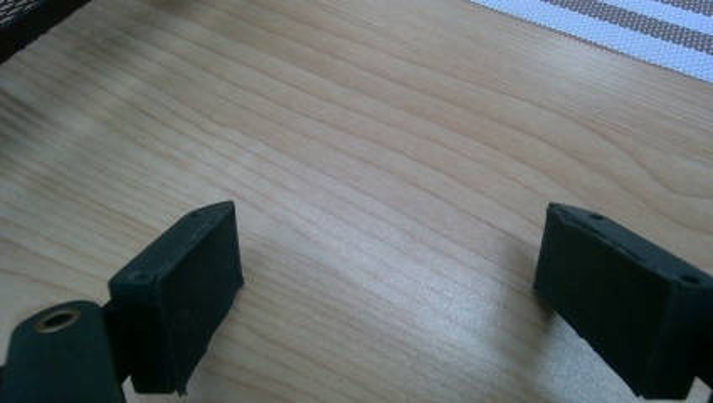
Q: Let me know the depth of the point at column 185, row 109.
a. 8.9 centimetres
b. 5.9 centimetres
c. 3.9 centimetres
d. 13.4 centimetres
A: d. 13.4 centimetres
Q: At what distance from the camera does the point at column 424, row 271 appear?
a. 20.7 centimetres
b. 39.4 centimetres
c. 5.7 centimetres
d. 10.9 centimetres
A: d. 10.9 centimetres
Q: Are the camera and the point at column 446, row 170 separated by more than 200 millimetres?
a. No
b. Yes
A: a. No
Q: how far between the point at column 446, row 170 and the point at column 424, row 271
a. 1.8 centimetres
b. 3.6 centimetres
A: b. 3.6 centimetres
